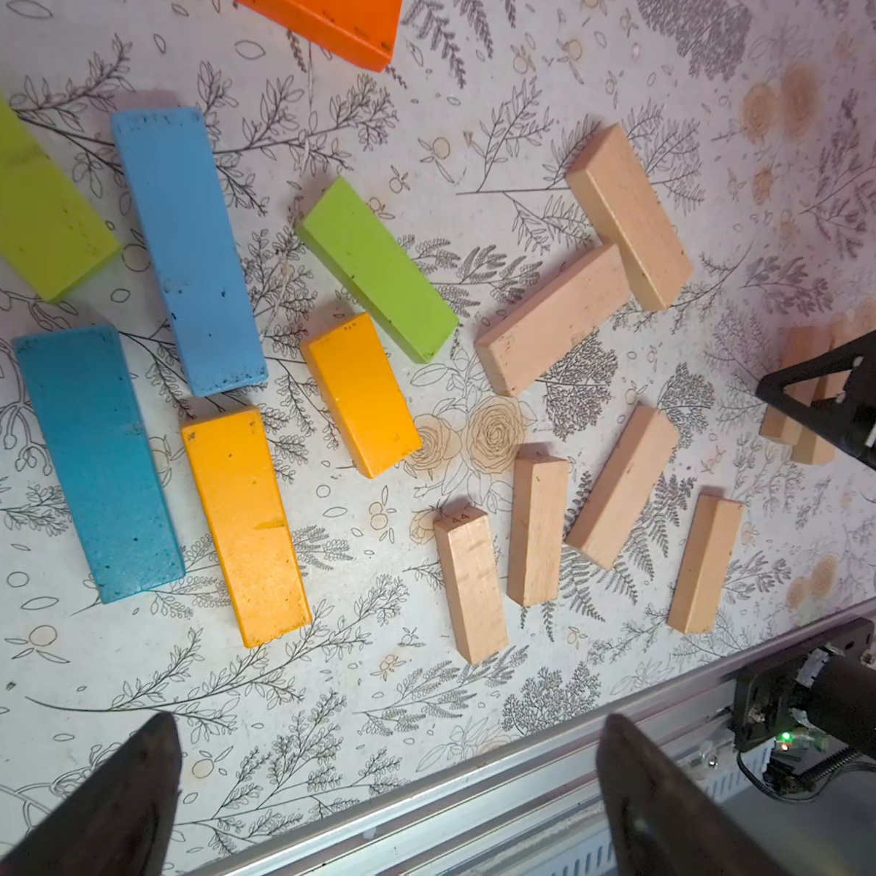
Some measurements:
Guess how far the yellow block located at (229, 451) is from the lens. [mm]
Estimated at 185 millimeters.
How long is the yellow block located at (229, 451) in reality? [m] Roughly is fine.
That's around 0.09 meters.
